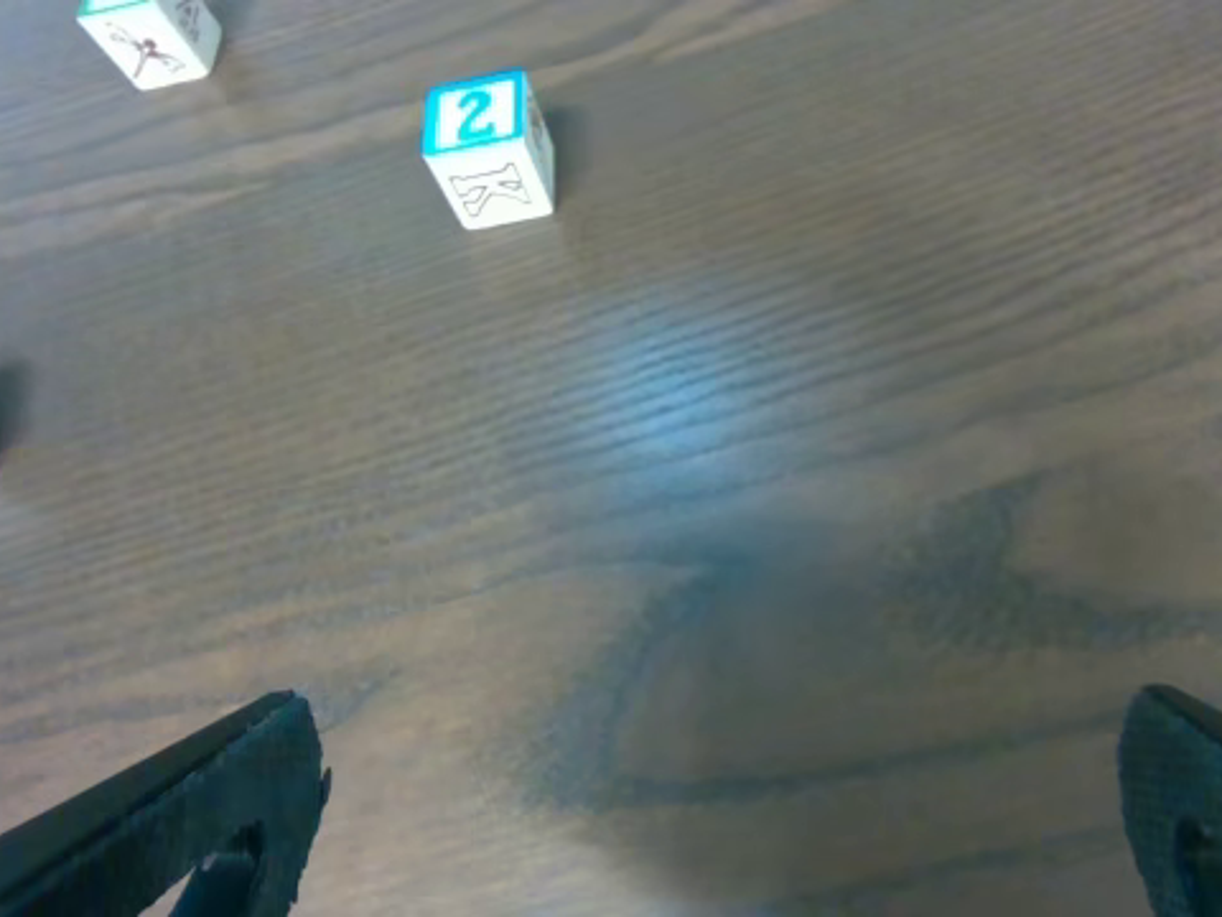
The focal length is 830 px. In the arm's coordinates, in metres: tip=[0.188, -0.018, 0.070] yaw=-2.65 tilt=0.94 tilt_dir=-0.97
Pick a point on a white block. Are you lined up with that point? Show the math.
White block: at (159, 36)
Where the gripper would land if it went straight down: (771, 824)
Offset right in the picture ≈ -0.209 m
Offset up in the picture ≈ 0.257 m
Picture right, in the arm's axes = (cos(yaw), sin(yaw)) = (cos(-2.65), sin(-2.65)) = (-0.882, -0.472)
Picture up, in the arm's axes = (-sin(yaw), cos(yaw)) = (0.472, -0.882)
Move = offset right · picture right + offset up · picture up = -0.209 · (-0.882, -0.472) + 0.257 · (0.472, -0.882) = (0.306, -0.128) m
Goal = tip + move = (0.188, -0.018) + (0.306, -0.128) = (0.494, -0.146) m
Distance to move = √(0.306² + (-0.128)²) = 0.332 m
Lined up (within 0.02 m)? 0.332 ≥ 0.02, so no
